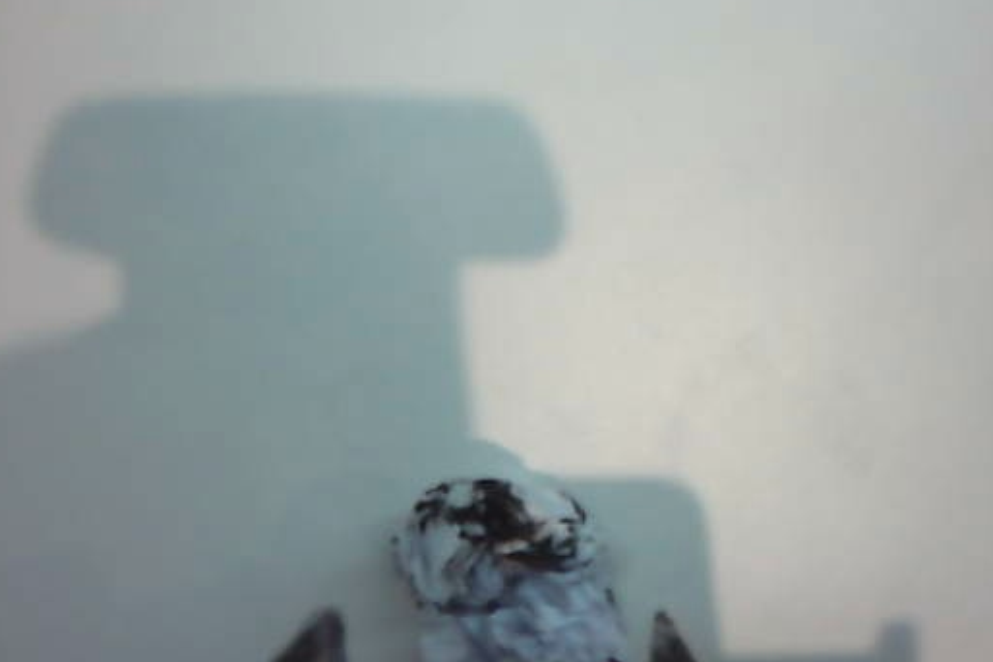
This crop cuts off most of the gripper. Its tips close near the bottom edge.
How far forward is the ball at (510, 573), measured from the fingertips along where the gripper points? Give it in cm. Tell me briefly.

2.8 centimetres in the pointing direction.

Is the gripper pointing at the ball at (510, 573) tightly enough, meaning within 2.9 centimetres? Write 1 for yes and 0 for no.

1

